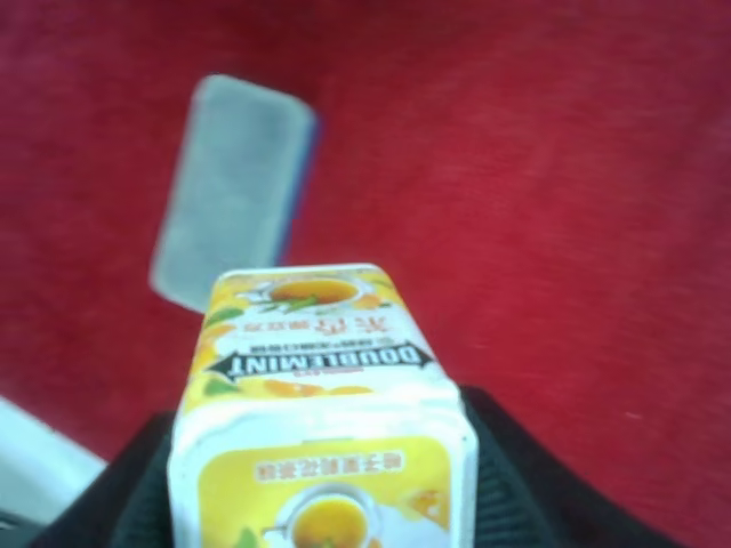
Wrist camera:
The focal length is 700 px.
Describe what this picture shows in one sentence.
A yellow and white Doublemint package is held between dark gripper fingers above a red surface, where a pale rectangular object with a blue side is lying.
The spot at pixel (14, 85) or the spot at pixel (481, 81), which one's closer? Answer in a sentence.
That's the spot at pixel (481, 81).
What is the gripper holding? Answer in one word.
Package
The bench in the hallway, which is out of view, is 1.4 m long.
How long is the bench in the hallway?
The bench in the hallway is 1.4 m long.
